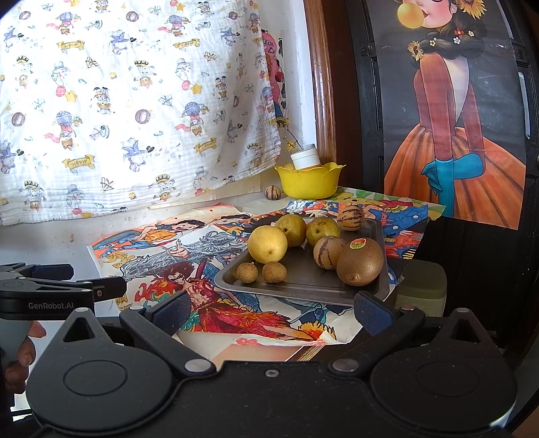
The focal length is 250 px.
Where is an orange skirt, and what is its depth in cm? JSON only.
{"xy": [480, 192], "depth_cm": 67.5}
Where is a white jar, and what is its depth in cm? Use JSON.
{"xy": [305, 156], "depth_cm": 70.3}
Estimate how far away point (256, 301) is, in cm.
27.4
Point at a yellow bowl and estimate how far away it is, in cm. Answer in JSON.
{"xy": [308, 183], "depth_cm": 69.6}
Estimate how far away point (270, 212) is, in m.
0.66
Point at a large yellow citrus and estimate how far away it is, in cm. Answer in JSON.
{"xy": [267, 244], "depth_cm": 33.7}
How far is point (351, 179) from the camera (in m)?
0.94
